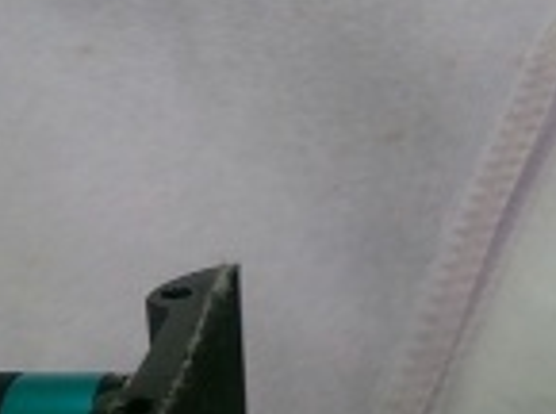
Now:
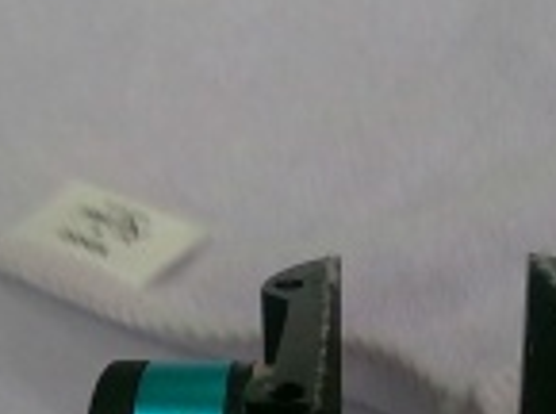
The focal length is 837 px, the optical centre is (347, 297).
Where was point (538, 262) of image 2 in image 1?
on the gripper
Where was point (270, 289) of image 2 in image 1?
on the gripper
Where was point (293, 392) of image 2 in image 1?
on the gripper
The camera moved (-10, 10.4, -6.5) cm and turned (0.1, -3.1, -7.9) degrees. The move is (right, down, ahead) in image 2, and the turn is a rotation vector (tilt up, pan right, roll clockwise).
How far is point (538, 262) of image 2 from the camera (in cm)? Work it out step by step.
Same point in image 1: it moves with the camera, so can't triangulate
Estimated depth ≈ 9.9 cm
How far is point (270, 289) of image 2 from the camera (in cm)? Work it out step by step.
Same point in image 1: it moves with the camera, so can't triangulate
Estimated depth ≈ 9.3 cm
